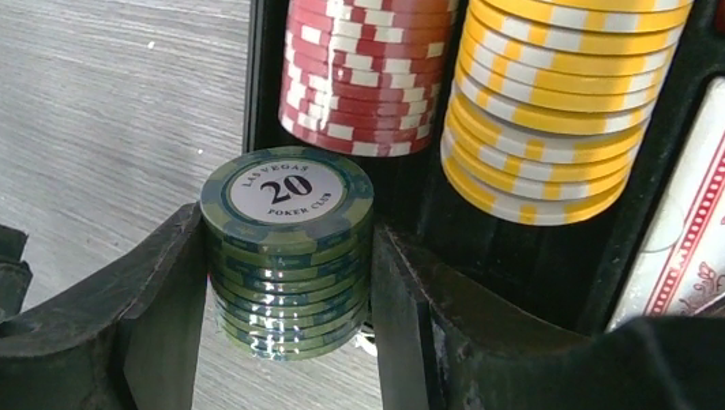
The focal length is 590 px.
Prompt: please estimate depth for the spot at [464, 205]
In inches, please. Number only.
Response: 6.4

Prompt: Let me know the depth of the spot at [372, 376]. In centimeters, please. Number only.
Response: 22.6

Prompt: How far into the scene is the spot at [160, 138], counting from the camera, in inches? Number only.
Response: 9.3

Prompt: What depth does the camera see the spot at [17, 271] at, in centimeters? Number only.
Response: 16.7

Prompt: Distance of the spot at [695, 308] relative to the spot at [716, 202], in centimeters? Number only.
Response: 2.5

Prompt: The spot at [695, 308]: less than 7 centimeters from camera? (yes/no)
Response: No

